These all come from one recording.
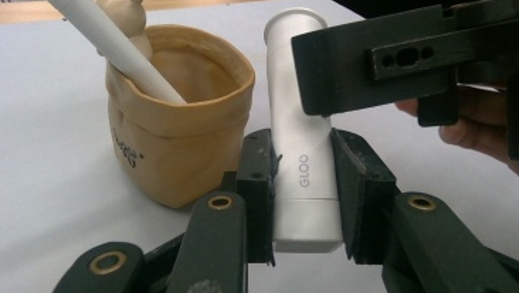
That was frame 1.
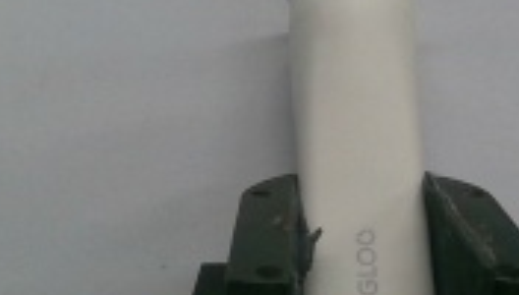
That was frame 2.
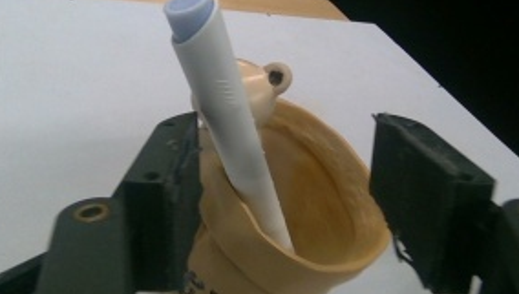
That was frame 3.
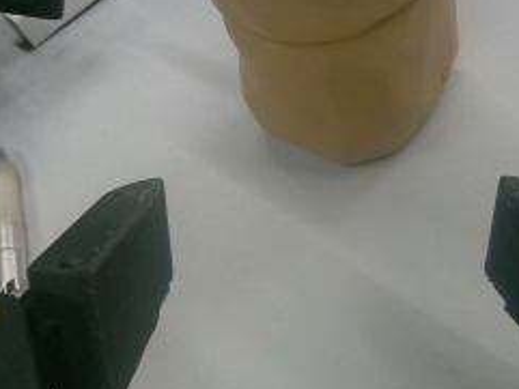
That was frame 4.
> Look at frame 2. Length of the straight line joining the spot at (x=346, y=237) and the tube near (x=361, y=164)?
11 millimetres
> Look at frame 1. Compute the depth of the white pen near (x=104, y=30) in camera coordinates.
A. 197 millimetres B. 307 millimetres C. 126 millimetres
C.
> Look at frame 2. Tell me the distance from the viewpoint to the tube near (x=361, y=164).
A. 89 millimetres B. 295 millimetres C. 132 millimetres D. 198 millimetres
A.
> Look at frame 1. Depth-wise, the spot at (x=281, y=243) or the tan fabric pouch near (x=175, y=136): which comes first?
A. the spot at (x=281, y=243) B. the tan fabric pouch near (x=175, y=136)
A.
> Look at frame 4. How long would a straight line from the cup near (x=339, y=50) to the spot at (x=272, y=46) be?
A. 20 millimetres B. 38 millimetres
A.
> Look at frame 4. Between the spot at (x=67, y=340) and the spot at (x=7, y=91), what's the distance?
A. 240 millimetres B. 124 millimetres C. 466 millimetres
A.
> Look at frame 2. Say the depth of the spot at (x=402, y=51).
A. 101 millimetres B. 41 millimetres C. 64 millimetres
A.
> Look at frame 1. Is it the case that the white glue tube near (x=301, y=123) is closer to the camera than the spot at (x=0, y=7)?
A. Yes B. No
A.
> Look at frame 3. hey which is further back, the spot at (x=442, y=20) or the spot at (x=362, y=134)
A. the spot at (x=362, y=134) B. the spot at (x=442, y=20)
B.
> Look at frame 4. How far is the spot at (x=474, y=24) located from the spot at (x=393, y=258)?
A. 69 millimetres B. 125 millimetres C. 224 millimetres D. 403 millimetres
B.
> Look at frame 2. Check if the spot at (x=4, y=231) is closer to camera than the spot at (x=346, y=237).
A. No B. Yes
A.
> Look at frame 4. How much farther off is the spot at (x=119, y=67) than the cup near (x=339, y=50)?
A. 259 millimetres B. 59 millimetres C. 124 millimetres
C.
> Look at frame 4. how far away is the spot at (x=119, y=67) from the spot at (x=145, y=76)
20 millimetres
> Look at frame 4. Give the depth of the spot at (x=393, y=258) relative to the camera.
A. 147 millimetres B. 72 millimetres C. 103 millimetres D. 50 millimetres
A.
